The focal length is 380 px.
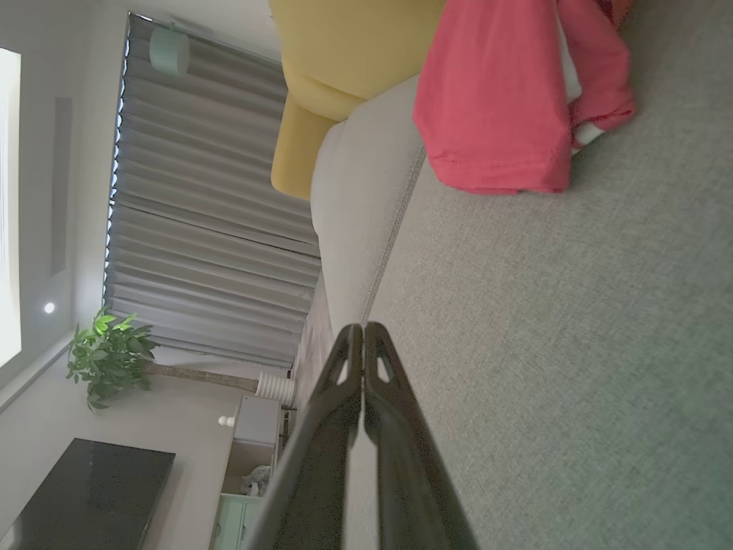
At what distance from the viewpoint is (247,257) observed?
3.791 metres

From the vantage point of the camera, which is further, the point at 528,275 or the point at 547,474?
the point at 528,275

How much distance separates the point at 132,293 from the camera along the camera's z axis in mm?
3745

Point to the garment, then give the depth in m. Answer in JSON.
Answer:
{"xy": [496, 100], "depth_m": 0.189}

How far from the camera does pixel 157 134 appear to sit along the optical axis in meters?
3.346

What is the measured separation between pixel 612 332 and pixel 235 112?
12.324 ft

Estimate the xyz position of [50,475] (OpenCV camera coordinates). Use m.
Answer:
(-2.034, 1.281, 2.209)

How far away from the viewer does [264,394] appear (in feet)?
10.985

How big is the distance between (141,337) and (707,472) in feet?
11.999

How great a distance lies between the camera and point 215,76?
10.729 ft

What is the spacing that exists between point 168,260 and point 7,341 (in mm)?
1423

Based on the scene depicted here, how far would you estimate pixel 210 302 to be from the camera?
3.884m

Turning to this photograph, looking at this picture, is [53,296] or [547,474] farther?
[53,296]

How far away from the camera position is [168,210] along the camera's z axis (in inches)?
139.81

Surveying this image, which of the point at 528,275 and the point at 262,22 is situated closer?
the point at 528,275

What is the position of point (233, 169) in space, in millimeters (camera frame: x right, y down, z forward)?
(-1229, -971, 3519)

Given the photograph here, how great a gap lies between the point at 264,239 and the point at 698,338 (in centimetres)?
382.5

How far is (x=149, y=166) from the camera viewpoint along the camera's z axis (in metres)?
3.417

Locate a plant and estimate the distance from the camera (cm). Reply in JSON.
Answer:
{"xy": [108, 355], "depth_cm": 301.8}
